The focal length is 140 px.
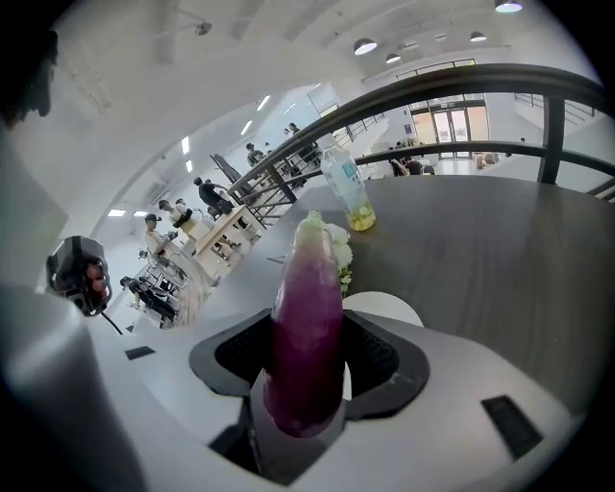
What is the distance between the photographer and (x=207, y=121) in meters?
1.643

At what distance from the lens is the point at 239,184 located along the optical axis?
1.562 m

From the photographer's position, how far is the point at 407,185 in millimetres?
345

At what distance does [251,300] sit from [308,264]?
0.338 m

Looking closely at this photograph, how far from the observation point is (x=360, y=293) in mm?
215

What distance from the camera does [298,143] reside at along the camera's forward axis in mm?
653

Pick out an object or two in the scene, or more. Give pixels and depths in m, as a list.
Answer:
- eggplant (308, 316): 0.082 m

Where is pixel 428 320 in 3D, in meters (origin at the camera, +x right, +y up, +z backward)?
(0.157, -0.103, -0.144)

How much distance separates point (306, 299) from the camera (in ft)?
0.286

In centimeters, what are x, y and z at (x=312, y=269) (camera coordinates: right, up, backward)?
(0.3, -1.9, -9.8)

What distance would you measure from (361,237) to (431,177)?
28.3 cm

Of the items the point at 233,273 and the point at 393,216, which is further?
the point at 233,273

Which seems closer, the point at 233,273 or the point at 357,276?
the point at 357,276

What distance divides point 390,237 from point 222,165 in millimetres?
2860

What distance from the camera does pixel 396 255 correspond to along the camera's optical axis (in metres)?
0.238

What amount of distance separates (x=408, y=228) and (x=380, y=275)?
0.120 meters

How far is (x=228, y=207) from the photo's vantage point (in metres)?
1.983

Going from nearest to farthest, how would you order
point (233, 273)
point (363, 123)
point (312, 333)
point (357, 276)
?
1. point (312, 333)
2. point (357, 276)
3. point (233, 273)
4. point (363, 123)
